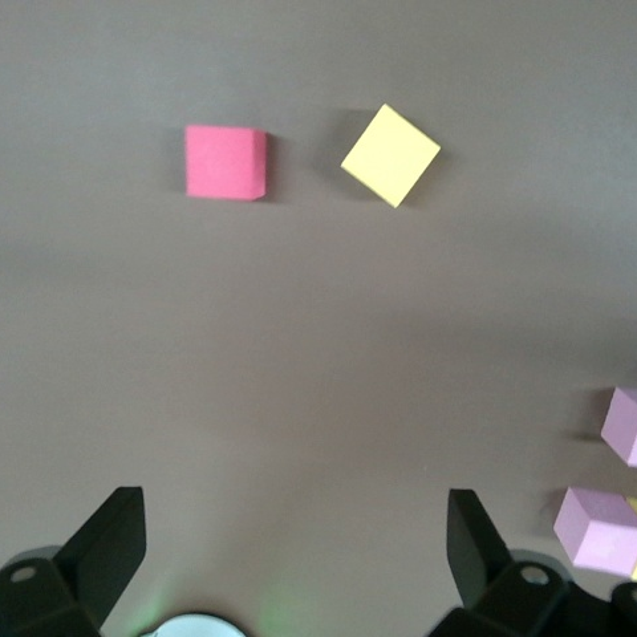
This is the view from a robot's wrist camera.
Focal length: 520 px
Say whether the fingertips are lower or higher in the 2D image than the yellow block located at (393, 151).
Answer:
Lower.
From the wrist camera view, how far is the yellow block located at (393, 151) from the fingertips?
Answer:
Approximately 346 mm.
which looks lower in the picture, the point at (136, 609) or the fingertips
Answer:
The point at (136, 609).
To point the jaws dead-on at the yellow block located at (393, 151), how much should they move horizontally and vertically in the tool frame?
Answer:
Right by 65 mm and up by 183 mm.
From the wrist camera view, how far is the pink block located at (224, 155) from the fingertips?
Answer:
Approximately 360 mm.
